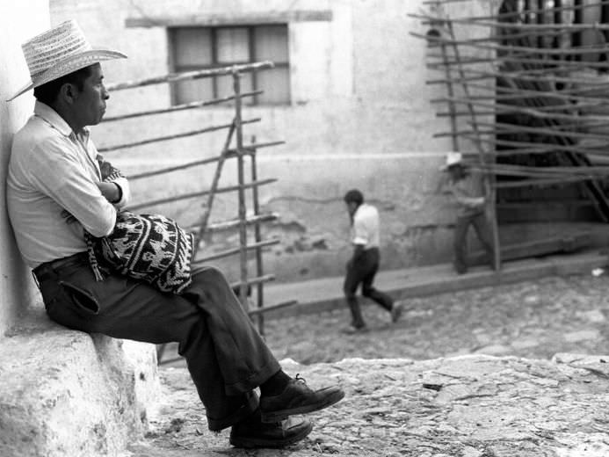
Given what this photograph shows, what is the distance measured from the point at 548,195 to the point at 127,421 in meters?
8.67

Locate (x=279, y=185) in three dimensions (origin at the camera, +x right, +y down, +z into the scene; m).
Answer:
(-0.27, -0.46, 10.35)

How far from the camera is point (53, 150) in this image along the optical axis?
9.72 feet

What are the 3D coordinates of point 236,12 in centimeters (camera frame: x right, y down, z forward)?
(-70, -222, 993)

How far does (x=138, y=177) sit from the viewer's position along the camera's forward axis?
23.0 ft

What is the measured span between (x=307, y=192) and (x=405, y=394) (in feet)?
21.1

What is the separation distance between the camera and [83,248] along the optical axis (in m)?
3.11

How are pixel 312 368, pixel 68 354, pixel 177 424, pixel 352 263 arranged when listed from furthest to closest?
pixel 352 263 > pixel 312 368 > pixel 177 424 > pixel 68 354

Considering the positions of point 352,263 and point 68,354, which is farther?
point 352,263

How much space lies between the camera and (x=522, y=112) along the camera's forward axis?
10.1m

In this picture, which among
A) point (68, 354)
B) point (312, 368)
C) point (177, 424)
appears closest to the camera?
point (68, 354)

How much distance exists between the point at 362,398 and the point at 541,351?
3.76 meters

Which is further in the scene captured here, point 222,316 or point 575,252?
point 575,252

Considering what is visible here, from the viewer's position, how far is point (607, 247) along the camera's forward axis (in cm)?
1052

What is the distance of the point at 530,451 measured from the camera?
3378mm

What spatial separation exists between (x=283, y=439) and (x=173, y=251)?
31.4 inches

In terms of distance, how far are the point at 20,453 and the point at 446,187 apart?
27.3ft

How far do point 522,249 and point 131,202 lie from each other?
421 centimetres

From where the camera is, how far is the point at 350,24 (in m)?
10.2

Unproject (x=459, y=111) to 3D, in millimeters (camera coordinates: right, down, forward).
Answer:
(1680, -1275, 10475)

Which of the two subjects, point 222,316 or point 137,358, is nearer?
point 222,316

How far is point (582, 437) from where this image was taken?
3.49 metres

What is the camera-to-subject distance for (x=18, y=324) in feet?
10.3
